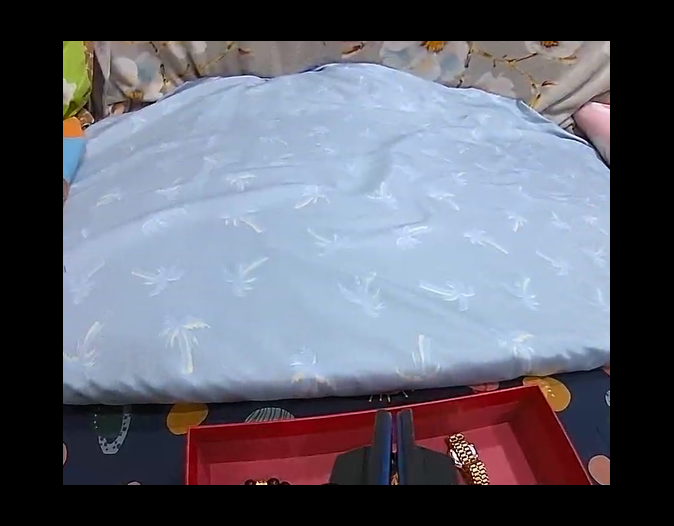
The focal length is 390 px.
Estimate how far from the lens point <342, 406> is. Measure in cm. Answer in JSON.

{"value_cm": 26.1}

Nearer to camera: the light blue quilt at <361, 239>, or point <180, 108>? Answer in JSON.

{"value": "light blue quilt at <361, 239>"}

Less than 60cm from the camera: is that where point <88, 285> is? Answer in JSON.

{"value": true}

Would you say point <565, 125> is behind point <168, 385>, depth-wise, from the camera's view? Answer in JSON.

{"value": true}

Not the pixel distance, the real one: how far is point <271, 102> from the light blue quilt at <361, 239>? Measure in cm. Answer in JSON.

{"value_cm": 49.8}

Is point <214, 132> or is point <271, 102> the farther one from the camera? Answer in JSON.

{"value": "point <271, 102>"}

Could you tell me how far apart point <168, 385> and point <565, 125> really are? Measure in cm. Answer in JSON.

{"value_cm": 111.7}

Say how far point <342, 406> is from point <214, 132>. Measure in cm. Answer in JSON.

{"value_cm": 51.9}

